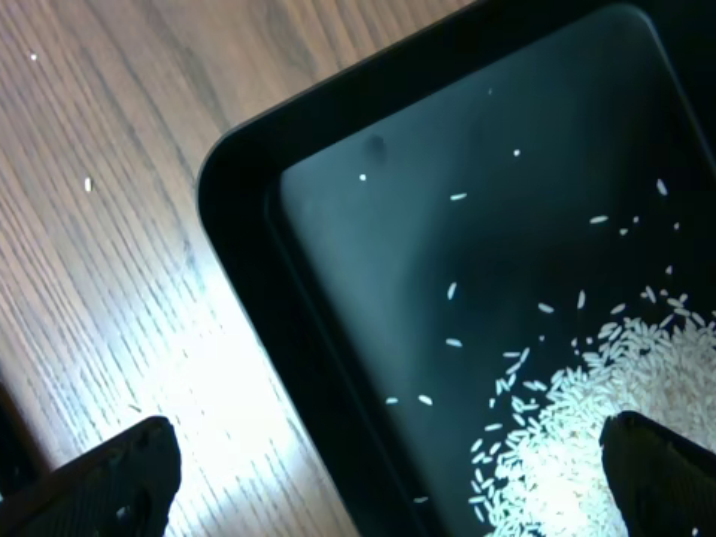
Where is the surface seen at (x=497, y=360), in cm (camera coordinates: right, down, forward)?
(5.6, 3.7, 19.2)

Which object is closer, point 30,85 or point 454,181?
point 454,181

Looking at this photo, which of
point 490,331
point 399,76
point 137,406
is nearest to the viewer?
point 399,76

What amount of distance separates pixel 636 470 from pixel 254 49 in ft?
0.62

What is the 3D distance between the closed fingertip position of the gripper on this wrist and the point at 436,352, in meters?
0.10

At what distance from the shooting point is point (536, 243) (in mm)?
185

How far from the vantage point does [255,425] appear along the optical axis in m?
0.21

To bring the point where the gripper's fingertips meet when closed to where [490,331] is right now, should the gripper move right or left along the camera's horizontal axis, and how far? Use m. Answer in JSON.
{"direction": "right", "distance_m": 0.048}

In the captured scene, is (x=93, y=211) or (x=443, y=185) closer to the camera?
(x=443, y=185)

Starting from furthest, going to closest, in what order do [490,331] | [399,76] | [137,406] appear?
[137,406]
[490,331]
[399,76]

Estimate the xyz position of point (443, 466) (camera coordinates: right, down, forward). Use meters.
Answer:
(0.036, 0.082, 0.199)

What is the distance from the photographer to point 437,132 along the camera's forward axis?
0.19 meters

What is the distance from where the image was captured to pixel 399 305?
0.20 m

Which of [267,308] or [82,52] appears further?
[82,52]

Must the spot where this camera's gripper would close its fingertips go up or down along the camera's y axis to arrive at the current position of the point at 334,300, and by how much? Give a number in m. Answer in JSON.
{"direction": "up", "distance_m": 0.021}

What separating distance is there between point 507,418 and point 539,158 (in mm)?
104

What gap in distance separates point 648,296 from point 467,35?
119mm

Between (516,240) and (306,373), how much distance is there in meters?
0.10

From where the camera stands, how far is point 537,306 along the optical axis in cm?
18.7

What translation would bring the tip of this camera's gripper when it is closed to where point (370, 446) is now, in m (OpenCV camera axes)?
(0.001, 0.040, 0.104)

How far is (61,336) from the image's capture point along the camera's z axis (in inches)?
8.58

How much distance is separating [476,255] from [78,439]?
0.19 m

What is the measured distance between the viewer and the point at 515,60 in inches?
7.07

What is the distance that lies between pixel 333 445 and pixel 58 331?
13.4cm

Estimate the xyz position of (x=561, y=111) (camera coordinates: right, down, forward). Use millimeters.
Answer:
(77, -60, 179)

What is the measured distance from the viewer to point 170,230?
0.677 ft

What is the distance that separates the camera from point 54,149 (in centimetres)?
20.9
